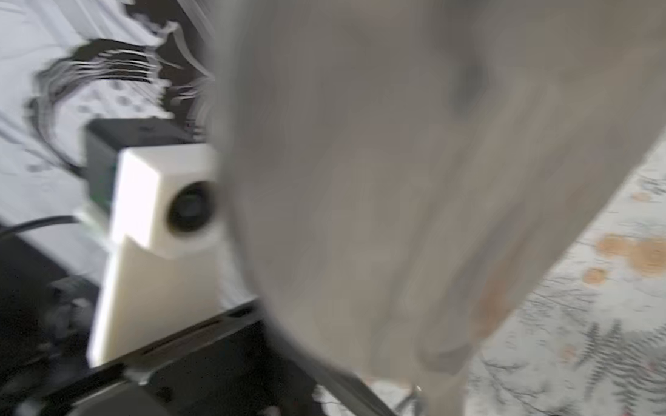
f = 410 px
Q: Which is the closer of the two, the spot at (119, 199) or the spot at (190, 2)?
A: the spot at (119, 199)
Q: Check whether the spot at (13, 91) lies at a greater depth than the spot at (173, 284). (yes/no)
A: yes
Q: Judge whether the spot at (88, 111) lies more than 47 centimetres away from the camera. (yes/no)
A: yes
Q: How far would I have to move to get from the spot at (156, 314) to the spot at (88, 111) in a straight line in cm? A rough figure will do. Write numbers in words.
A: fifty-five centimetres
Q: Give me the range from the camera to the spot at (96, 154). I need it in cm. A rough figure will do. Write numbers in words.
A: sixteen centimetres
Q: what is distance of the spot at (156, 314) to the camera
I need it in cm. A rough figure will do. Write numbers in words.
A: eighteen centimetres
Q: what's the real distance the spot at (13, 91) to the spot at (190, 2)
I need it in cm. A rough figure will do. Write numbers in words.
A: twenty-three centimetres
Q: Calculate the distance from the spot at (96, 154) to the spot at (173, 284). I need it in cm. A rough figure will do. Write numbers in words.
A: five centimetres
